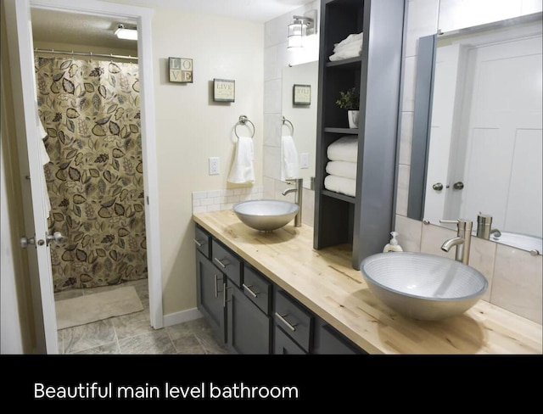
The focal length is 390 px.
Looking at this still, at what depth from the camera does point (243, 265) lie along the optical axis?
2.04 meters

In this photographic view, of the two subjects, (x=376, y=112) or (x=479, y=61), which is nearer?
(x=479, y=61)

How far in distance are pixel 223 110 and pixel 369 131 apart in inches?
52.8

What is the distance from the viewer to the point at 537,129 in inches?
48.4

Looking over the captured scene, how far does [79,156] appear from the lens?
10.8 ft

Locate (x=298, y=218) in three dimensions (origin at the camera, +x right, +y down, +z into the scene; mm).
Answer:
(163, 70, 2410)

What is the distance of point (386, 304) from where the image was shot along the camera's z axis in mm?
1283

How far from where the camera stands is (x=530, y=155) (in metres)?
1.26

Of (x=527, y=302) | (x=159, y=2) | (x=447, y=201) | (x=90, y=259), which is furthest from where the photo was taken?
(x=90, y=259)

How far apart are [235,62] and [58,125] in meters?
1.59

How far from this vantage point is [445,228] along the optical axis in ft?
5.15

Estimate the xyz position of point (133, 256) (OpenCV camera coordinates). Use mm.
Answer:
(-1277, 460, 3656)

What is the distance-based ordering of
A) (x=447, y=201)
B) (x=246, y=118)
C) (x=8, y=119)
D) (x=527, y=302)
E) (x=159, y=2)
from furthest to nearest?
1. (x=246, y=118)
2. (x=159, y=2)
3. (x=8, y=119)
4. (x=447, y=201)
5. (x=527, y=302)

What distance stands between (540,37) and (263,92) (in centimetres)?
185

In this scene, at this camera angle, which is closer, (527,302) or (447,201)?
(527,302)

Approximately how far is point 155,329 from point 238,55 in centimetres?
200

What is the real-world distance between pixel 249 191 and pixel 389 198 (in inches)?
52.4

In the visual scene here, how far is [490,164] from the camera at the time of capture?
138 centimetres

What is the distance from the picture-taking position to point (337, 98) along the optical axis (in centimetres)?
189

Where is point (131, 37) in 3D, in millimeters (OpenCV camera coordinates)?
(-1116, -1345, 3137)

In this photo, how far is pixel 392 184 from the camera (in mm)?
1762

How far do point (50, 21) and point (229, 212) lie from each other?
187 centimetres

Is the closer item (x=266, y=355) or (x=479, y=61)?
(x=479, y=61)
